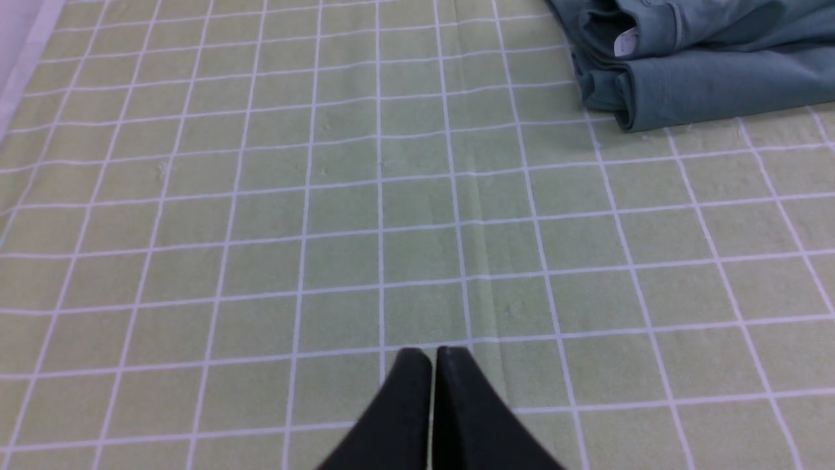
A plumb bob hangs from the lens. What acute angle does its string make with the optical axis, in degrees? About 35 deg.
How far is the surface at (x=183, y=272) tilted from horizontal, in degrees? About 0 deg.
